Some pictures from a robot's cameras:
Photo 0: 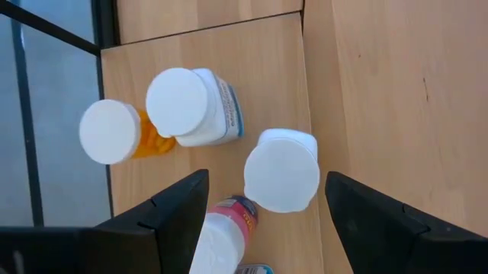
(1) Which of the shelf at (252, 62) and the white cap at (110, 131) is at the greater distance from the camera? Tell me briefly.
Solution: The shelf.
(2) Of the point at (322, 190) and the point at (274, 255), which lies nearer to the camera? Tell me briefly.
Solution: It looks like the point at (274, 255) is nearer.
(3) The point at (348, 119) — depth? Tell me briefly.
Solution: Close to 24.3 cm.
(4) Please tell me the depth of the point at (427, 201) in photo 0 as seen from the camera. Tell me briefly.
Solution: I'd estimate 22.5 cm.
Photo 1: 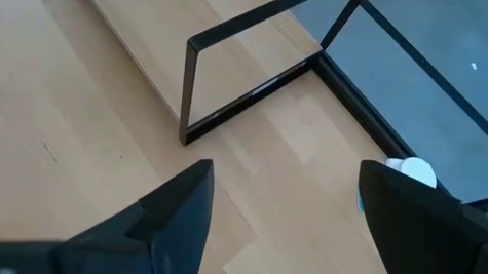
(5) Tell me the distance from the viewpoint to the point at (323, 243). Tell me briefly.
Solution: Its depth is about 35.9 cm.
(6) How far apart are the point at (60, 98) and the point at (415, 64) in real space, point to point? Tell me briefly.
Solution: They're about 172.0 cm apart.
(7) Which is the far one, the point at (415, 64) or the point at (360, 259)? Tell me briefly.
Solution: That would be the point at (415, 64).
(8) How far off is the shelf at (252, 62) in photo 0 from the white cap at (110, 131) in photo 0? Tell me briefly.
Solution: Just about 12.8 cm.
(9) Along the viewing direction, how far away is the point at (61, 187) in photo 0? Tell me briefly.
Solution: That's 125.0 cm.
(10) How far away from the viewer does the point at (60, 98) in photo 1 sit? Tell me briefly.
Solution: Estimated at 35.6 cm.
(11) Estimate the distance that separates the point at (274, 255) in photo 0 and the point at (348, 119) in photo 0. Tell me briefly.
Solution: The distance is about 14.5 cm.
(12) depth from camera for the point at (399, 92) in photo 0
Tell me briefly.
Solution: Close to 23.3 cm.
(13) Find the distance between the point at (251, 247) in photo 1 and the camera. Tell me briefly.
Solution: The depth is 34.1 cm.
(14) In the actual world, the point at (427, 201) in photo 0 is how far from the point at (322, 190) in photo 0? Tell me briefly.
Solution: Approximately 9.4 cm.
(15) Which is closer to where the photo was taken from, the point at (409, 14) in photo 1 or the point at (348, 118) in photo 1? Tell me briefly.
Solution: the point at (348, 118) in photo 1
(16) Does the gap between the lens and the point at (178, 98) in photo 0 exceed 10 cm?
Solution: Yep.
